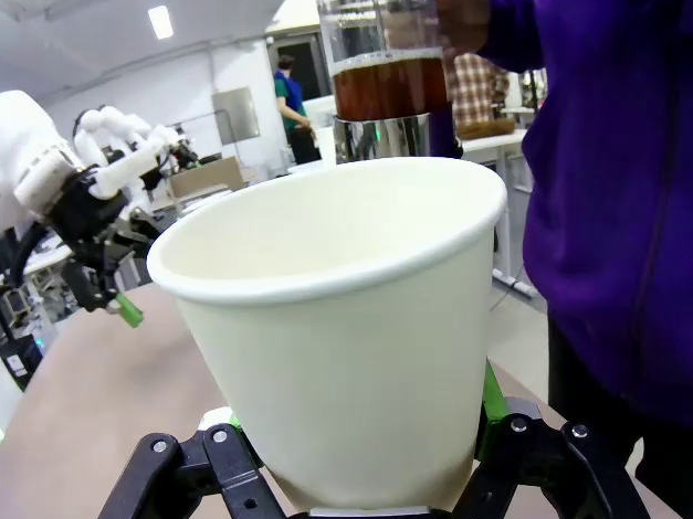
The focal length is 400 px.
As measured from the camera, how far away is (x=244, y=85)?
5219 mm

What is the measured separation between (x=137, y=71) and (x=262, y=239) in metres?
5.97

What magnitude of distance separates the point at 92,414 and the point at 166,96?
5.57 m

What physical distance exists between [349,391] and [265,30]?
6.13 metres

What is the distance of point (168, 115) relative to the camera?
4967 mm

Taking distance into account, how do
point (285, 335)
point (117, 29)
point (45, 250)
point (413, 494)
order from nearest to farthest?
point (285, 335) → point (413, 494) → point (45, 250) → point (117, 29)

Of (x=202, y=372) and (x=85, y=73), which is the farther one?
(x=85, y=73)

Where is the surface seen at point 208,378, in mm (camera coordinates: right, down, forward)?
(-159, 136, 431)

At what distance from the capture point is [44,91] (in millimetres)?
3974

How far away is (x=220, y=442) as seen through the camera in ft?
0.30

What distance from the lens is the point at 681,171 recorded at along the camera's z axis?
0.594 ft

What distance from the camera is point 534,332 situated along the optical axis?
5.632 ft

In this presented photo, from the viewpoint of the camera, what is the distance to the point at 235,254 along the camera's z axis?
0.12 m

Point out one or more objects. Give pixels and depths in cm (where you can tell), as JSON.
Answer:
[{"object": "carafe", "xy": [391, 137]}, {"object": "cup", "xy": [335, 324], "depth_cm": 6.1}]

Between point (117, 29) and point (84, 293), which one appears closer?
point (84, 293)

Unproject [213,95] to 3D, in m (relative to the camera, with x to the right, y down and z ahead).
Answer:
(-1.848, -2.300, 5.109)

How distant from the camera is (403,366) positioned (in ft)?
0.22

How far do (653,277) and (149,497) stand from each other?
28.8cm
